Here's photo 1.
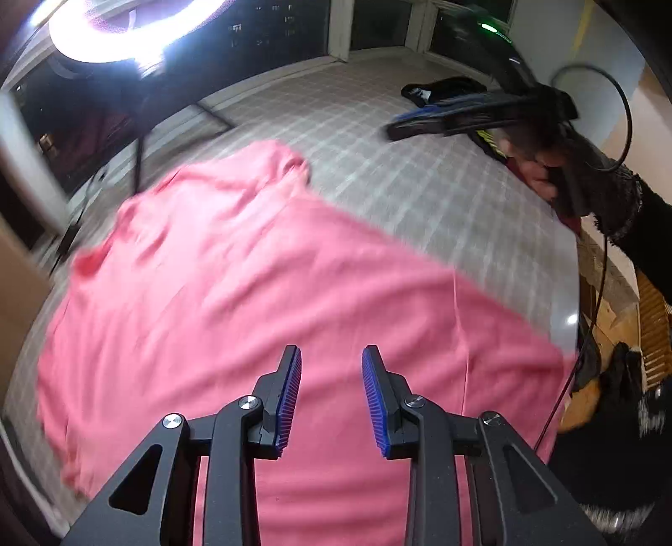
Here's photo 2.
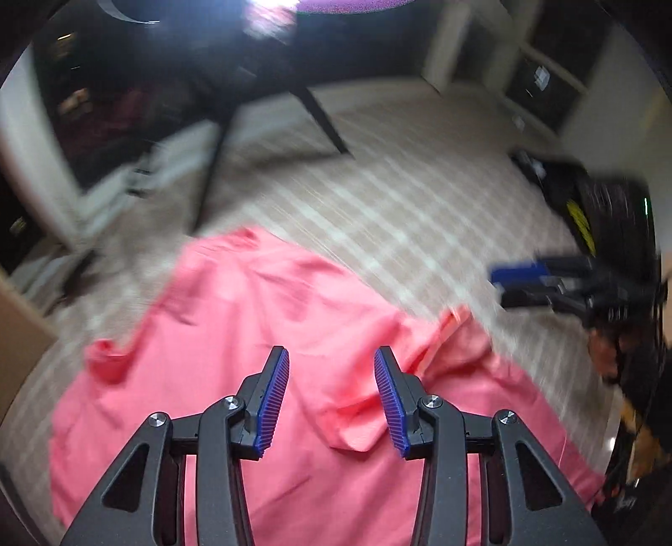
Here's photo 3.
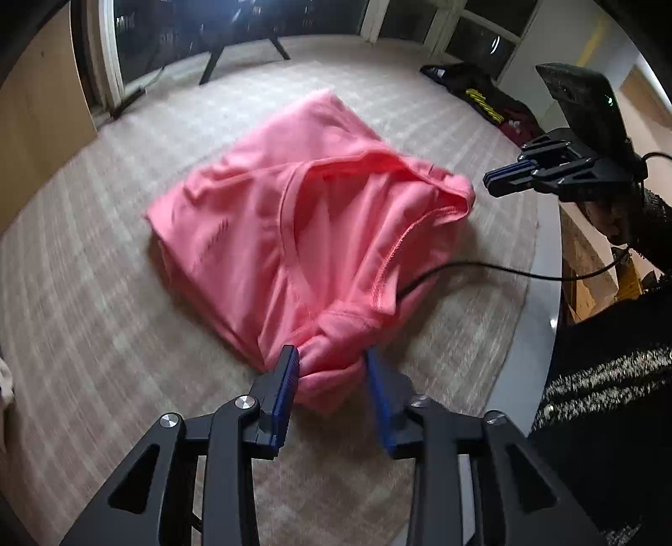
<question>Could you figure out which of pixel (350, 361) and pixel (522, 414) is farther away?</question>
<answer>pixel (522, 414)</answer>
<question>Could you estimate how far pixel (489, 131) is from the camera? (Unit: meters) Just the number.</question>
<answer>0.415</answer>
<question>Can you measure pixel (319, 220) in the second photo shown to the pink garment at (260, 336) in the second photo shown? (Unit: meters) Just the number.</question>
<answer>0.119</answer>
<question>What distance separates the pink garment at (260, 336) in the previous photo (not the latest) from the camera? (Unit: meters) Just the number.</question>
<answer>0.166</answer>
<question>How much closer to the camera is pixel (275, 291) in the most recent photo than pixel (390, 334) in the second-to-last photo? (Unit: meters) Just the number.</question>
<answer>0.024</answer>
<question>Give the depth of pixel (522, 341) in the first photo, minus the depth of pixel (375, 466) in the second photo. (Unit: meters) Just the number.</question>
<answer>0.073</answer>
